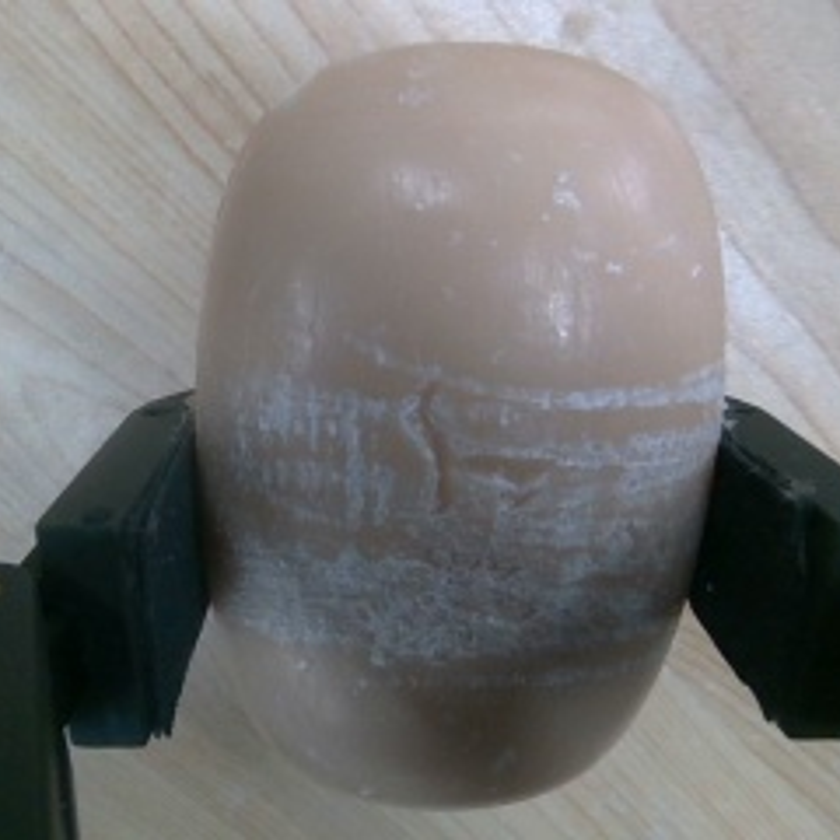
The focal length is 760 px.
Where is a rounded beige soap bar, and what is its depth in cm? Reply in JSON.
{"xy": [463, 323], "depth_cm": 6.5}
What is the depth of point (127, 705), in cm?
7.0
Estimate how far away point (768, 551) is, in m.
0.077
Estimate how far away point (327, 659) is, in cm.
7.7
